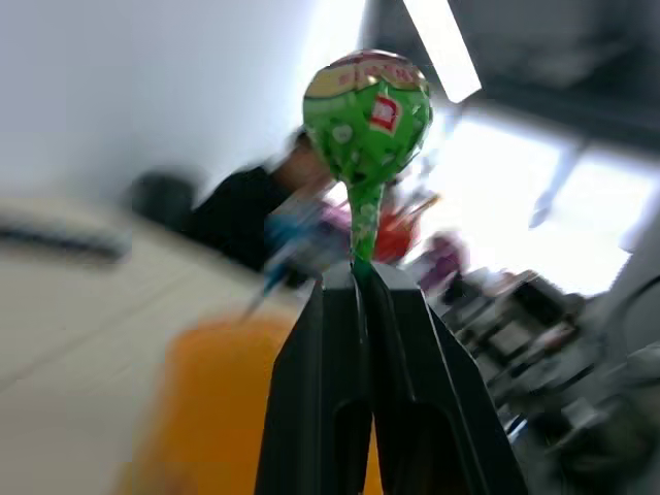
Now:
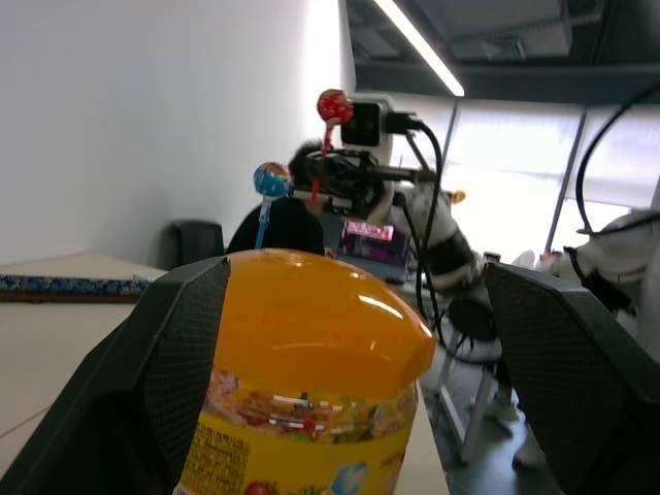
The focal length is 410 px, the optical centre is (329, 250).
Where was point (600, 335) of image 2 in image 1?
on the gripper
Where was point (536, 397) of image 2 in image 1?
on the gripper
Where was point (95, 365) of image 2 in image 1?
on the gripper
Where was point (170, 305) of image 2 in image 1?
on the gripper
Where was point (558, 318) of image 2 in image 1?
on the gripper
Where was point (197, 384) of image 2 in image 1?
on the gripper
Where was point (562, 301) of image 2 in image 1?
on the gripper
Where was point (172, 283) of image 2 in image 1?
on the gripper
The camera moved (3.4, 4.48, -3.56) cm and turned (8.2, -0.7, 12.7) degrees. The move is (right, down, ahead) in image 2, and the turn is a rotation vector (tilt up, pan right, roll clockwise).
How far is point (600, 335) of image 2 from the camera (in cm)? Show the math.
Match in image 1: it moves with the camera, so can't triangulate
Estimated depth ≈ 6.4 cm
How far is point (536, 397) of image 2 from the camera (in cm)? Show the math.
Match in image 1: it moves with the camera, so can't triangulate
Estimated depth ≈ 7.7 cm
